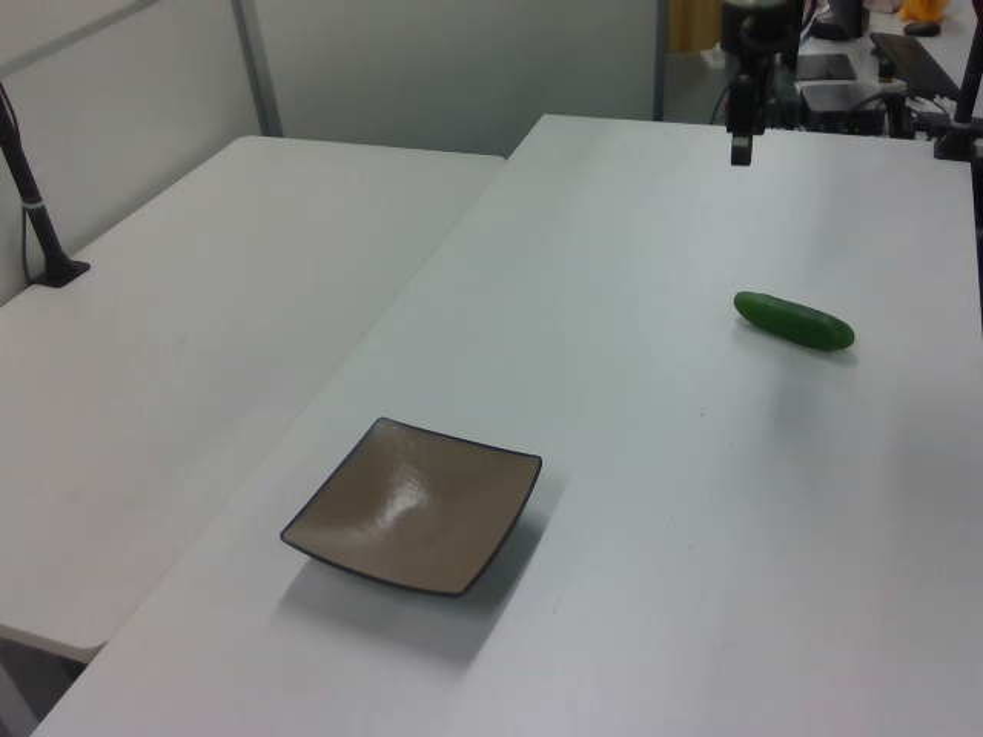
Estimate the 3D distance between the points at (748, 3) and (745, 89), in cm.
8.6
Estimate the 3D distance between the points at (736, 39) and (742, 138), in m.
0.104
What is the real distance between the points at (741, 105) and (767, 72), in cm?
6.0
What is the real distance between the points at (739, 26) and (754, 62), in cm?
4.0
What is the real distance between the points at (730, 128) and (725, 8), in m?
0.126
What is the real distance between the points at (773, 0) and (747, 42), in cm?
4.8
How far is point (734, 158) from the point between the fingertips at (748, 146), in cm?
5.7
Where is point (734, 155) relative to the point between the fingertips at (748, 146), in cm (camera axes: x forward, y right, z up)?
-4.6, -2.8, -2.1
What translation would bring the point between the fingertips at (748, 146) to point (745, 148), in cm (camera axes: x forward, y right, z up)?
-5.6, -1.9, -1.5
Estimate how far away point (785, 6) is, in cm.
98.0
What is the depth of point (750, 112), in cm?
98.9
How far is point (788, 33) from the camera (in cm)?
99.1
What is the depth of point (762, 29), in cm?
97.4
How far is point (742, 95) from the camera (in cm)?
98.6
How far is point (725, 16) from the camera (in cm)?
98.9
